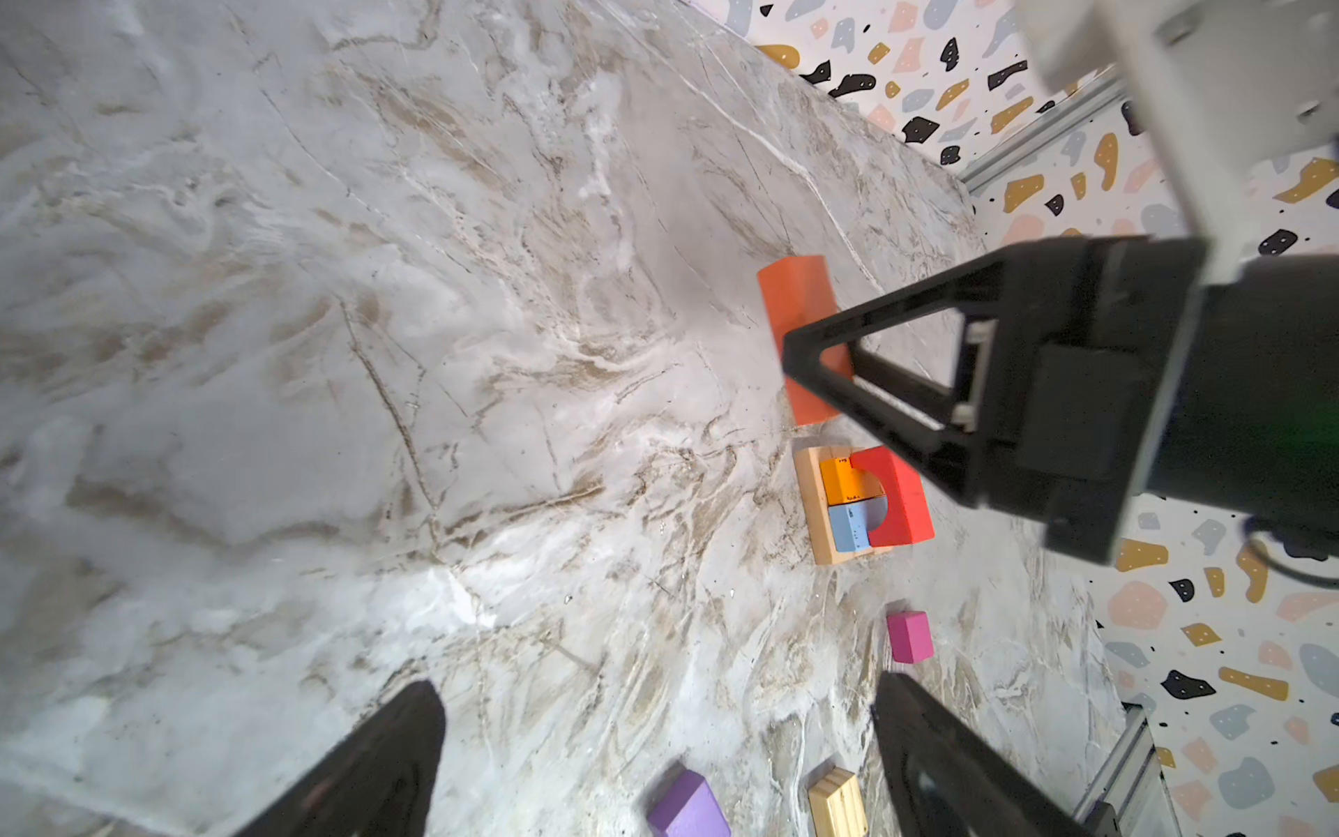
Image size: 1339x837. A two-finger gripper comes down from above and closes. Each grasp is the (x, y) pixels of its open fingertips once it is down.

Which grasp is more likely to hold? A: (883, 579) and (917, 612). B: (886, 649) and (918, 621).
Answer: B

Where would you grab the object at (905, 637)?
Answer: [[887, 583], [917, 692]]

